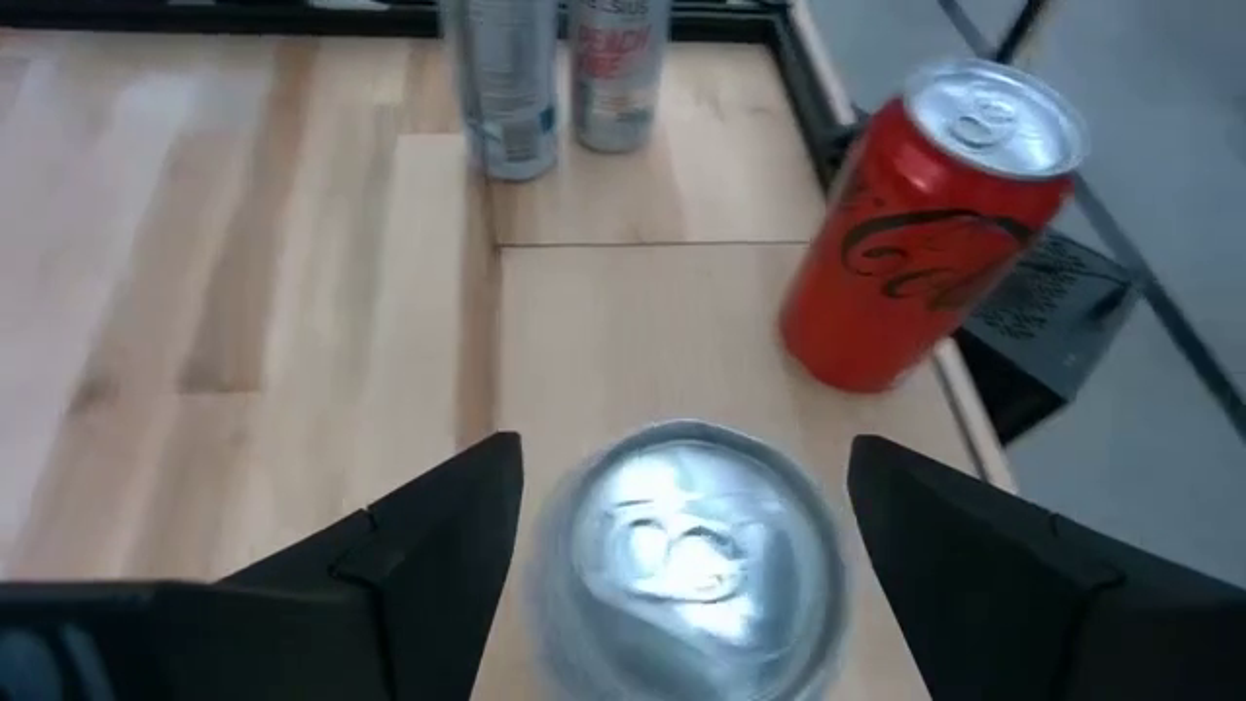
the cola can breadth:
64 millimetres
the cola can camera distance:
189 millimetres
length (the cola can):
128 millimetres
